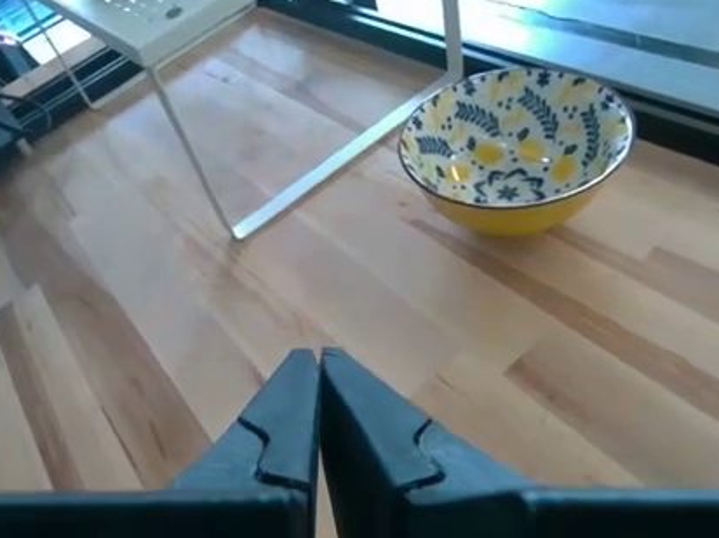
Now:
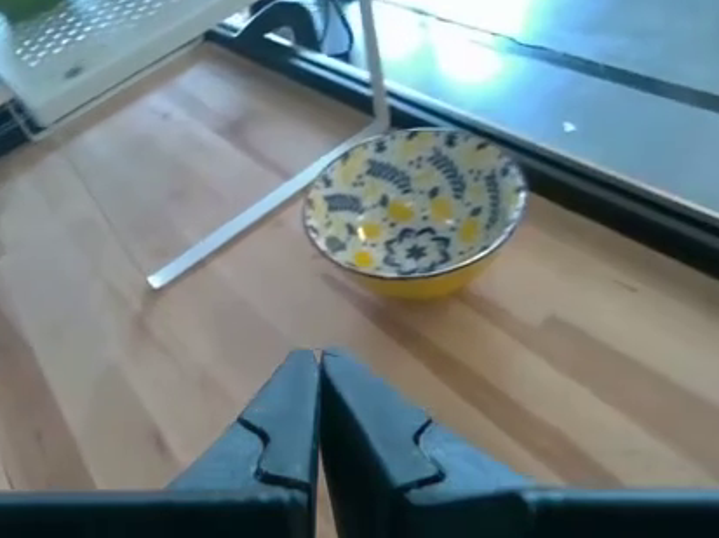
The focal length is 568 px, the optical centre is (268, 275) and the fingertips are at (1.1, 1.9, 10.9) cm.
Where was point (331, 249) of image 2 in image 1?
[426, 189]
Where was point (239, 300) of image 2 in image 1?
[326, 247]
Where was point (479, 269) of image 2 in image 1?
[578, 205]
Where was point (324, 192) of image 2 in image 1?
[415, 134]
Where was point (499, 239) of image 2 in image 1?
[604, 170]
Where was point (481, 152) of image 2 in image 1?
[577, 88]
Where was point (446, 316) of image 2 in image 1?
[544, 252]
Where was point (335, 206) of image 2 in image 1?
[424, 148]
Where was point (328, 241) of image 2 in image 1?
[422, 179]
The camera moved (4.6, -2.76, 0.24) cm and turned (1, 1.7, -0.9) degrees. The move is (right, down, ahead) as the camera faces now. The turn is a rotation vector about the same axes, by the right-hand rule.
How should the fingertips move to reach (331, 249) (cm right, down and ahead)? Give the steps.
In image 1: (426, 189)
Lens distortion: small
Corrected for the turn = (426, 189) rotated by (-1, -1.7, 0.9) degrees = (409, 202)
Disparity in x = 409 - 331 = 78 px
Pixels from centre = 409 - 268 = 141 px
Depth = (focal length · move right - pixels from centre · move ahead) / disparity = (568 · 4.6 - 141 · 0.24) / 78 = (2612.8 - 33.84) / 78 = 2578.96 / 78 = 33.1 cm
Right of the camera = (x - centre x) · depth / focal length = (331 - 268) · 33.1 / 568 = 3.7 cm
Down from the camera = (y - centre y) · depth / focal length = (249 - 275) · 33.1 / 568 = -1.5 cm
From the fingertips = (right, down, depth) - fingertips = (3.7, -1.5, 33.1) - (1.1, 1.9, 10.9) = (2.6, -3.4, 22.2) cm
Is that point where the fingertips would close? no
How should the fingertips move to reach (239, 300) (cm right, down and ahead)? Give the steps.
In image 1: (326, 247)
Lens distortion: small
Corrected for the turn = (326, 247) rotated by (-1, -1.7, 0.9) degrees = (309, 258)
Disparity in x = 309 - 239 = 70 px
Pixels from centre = 309 - 268 = 41 px
Depth = (focal length · move right - pixels from centre · move ahead) / disparity = (568 · 4.6 - 41 · 0.24) / 70 = (2612.8 - 9.84) / 70 = 2602.96 / 70 = 37.2 cm
Right of the camera = (x - centre x) · depth / focal length = (239 - 268) · 37.2 / 568 = -1.9 cm
Down from the camera = (y - centre y) · depth / focal length = (300 - 275) · 37.2 / 568 = 1.6 cm
From the fingertips = (right, down, depth) - fingertips = (-1.9, 1.6, 37.2) - (1.1, 1.9, 10.9) = (-3.0, -0.3, 26.3) cm
Is that point where the fingertips would close? no
